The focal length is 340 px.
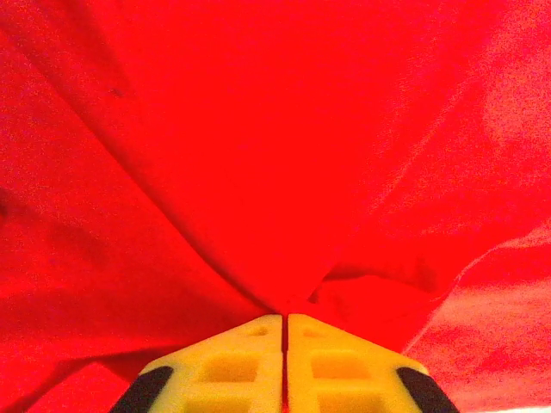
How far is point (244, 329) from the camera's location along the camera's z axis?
0.264 feet

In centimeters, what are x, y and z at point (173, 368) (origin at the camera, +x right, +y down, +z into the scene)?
(-2.0, 3.1, 6.3)

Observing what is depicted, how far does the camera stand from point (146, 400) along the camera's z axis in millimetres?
54

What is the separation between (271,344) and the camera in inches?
2.86

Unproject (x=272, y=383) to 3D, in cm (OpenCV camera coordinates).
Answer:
(-0.1, 3.1, 5.9)

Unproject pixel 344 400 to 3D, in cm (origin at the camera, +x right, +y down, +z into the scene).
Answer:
(1.1, 3.4, 5.9)

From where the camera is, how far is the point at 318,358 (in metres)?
0.070

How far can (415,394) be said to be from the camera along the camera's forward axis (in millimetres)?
55

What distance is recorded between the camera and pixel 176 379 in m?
0.060

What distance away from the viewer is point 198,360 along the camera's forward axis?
6.7 cm

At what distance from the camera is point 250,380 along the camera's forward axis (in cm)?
7.0

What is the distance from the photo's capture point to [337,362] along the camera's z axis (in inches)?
2.82
